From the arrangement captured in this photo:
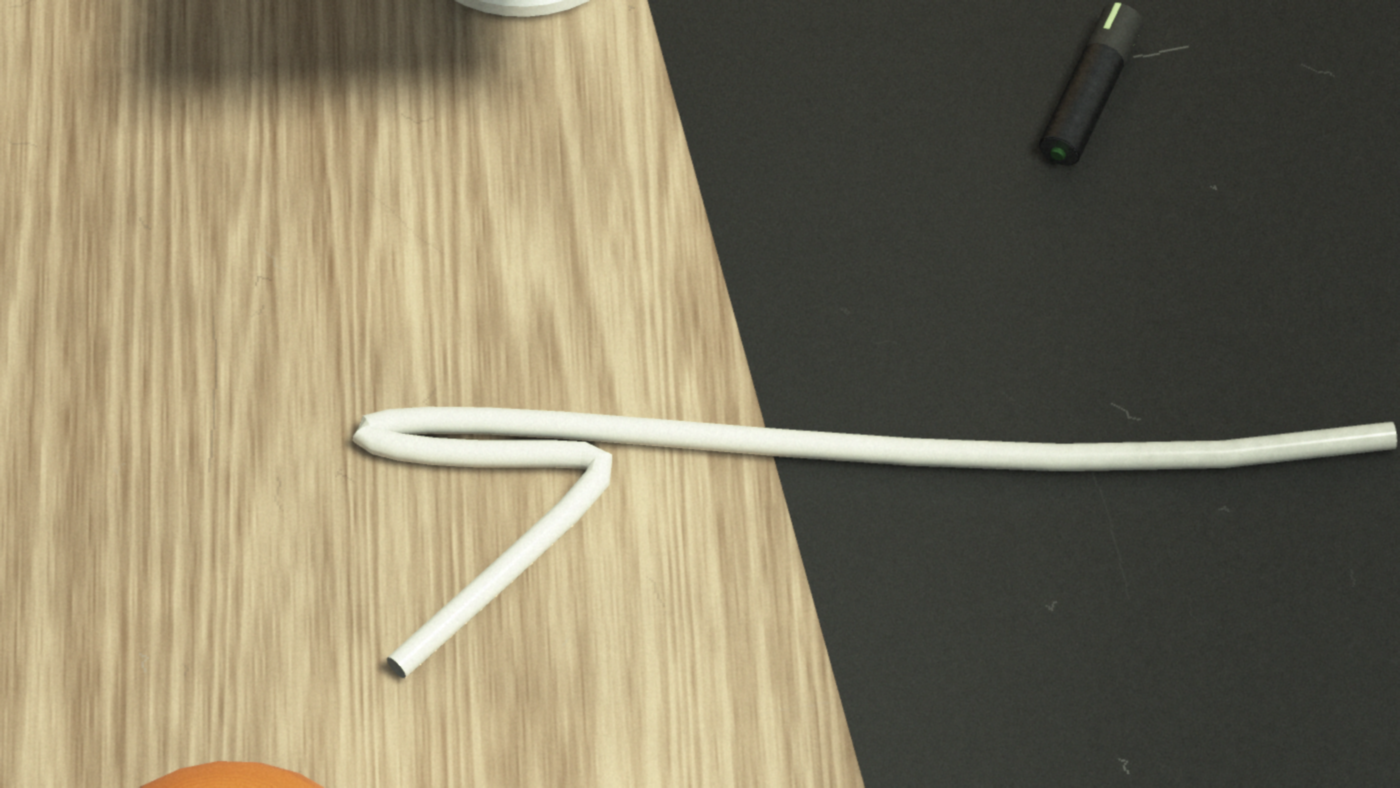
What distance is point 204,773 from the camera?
38.72 inches

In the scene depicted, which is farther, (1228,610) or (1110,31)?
(1110,31)

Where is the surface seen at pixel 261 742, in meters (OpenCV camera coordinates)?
(-0.097, 0.077, 1.054)

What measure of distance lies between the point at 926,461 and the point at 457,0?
17.5 cm

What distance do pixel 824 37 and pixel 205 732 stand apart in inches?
9.35

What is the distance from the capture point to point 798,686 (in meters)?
1.060

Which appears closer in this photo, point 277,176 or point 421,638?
point 421,638

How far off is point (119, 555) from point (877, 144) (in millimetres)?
208

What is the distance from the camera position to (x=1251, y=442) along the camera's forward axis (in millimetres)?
1085

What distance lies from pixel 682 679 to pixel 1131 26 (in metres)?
0.206

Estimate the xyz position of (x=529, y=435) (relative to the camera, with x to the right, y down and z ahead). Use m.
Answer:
(-0.039, 0.010, 1.093)

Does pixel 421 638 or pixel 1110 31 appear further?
pixel 1110 31

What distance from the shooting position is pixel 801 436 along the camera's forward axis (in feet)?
3.569

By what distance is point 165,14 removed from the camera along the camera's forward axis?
3.825ft

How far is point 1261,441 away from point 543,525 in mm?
165

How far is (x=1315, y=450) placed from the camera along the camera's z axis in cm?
108.6

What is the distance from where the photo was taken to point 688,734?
3.457 ft

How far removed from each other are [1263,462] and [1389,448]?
0.029 metres

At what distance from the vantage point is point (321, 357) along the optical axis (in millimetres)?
1110

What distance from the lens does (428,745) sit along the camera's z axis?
1.053 m

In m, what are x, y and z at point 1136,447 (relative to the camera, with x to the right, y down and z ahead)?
(0.100, 0.012, 1.085)
